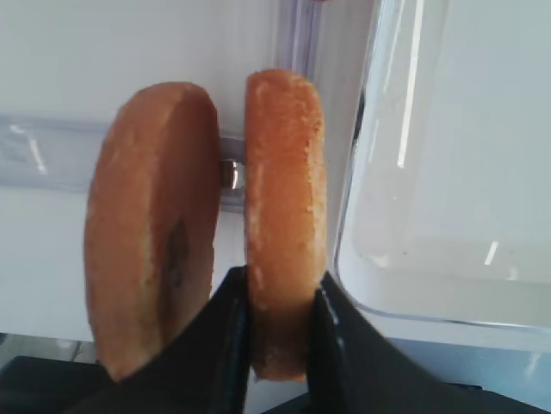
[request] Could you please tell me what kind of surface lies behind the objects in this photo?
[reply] A smooth, whitish surface
[request] Which is the more faraway one, point (x=419, y=40) or point (x=188, y=172)? Reply in plain English.
[reply] Looks like point (x=419, y=40).
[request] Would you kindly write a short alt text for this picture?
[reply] Two orange-brown curved pieces near black gripper fingers, with a pale tray to the right.
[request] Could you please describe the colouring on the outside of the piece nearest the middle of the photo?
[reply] Mottled orange-brown
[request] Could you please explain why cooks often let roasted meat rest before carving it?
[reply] Resting helps the meat hold on to its juices when it is cut.
[request] Camera-to-point (x=140, y=285) range? Give it in metres. Reply in plain English.
[reply] 0.100 m or so.
[request] Compared with point (x=273, y=176), is the cream-white tray at pixel (x=448, y=259) farther from the camera?
[reply] yep
[request] How far is point (x=275, y=98) from me, looking through this camera? Give it in metres. Reply in plain English.
[reply] It's roughly 0.102 m from the lens.
